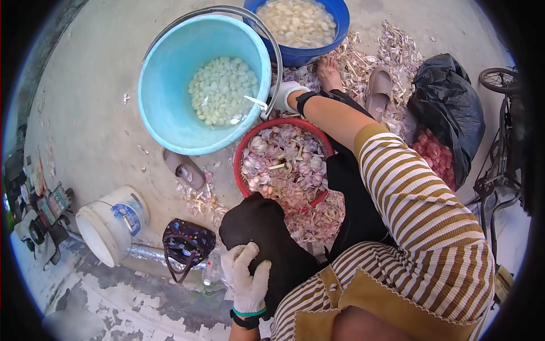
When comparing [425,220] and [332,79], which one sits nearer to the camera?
[425,220]

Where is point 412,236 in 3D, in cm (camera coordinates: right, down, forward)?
(13.7, 6.0, 11.5)

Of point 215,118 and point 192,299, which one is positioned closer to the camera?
point 215,118

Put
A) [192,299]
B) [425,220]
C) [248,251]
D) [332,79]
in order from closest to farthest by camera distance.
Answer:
[425,220] → [248,251] → [332,79] → [192,299]

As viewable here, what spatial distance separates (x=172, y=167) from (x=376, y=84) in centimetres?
83.8

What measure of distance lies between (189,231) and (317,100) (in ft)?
2.29

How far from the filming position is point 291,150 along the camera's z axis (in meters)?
0.59

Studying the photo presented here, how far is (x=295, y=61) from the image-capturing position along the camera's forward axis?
1.521 ft

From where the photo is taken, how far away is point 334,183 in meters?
0.41

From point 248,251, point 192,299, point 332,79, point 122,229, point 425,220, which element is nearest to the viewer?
point 425,220

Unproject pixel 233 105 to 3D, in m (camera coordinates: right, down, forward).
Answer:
(-0.116, -0.221, 0.542)

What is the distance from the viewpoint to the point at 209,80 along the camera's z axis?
19.78 inches

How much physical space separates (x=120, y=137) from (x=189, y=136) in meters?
0.57

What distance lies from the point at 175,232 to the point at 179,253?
0.11 meters

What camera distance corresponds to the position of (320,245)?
77.1 centimetres

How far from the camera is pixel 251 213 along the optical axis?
13.04 inches

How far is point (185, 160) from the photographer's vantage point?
63.8 cm

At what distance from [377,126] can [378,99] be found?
460 mm

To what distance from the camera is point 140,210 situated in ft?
2.22

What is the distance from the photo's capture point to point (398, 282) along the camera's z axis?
0.371ft

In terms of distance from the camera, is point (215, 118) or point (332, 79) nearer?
point (332, 79)

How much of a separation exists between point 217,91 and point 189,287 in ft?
3.44

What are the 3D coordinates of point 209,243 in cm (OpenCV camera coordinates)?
(-26.2, 31.3, 70.2)
